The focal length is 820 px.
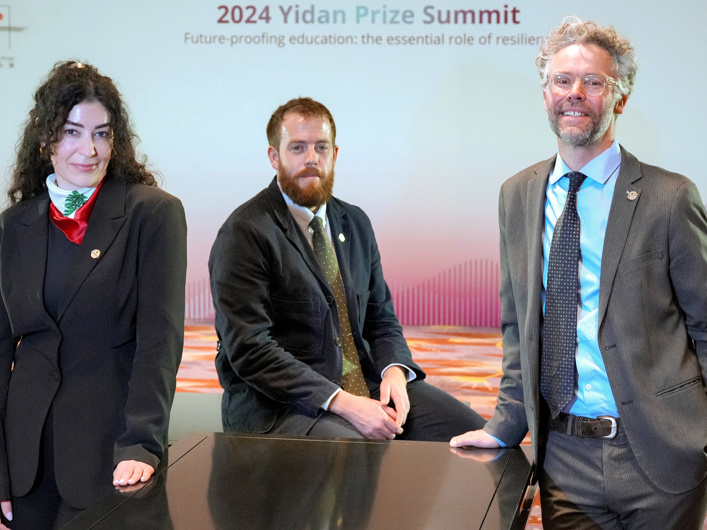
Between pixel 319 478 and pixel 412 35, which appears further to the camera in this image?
pixel 412 35

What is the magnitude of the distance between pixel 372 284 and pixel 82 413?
4.23 feet

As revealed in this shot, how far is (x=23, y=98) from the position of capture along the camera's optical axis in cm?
733

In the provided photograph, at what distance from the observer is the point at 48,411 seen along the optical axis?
6.29 feet

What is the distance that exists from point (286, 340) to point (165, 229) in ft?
2.68

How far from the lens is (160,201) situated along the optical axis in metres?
2.00

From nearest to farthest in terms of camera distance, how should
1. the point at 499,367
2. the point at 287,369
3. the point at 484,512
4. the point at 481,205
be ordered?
1. the point at 484,512
2. the point at 287,369
3. the point at 499,367
4. the point at 481,205

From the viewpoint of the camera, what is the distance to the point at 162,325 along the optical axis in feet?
6.24

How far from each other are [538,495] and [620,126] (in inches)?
172

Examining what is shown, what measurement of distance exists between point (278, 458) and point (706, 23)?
6.21m

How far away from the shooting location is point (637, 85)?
6.84m

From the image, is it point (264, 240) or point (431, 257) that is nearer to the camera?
point (264, 240)

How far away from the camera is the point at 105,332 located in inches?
76.2

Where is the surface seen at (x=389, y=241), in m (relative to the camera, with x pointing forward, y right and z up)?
(7.30, 0.32, 0.20)

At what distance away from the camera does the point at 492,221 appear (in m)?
7.11

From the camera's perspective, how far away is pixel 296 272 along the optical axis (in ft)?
8.71

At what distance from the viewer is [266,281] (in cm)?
262

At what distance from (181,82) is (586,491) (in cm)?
609

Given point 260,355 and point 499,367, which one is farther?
point 499,367

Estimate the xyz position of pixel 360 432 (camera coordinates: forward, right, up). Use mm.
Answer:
(2547, 21, -518)

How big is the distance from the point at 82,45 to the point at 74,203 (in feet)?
18.8

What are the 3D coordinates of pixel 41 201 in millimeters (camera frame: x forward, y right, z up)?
(2031, -768, 155)

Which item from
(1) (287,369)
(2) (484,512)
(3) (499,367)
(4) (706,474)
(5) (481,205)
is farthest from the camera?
(5) (481,205)
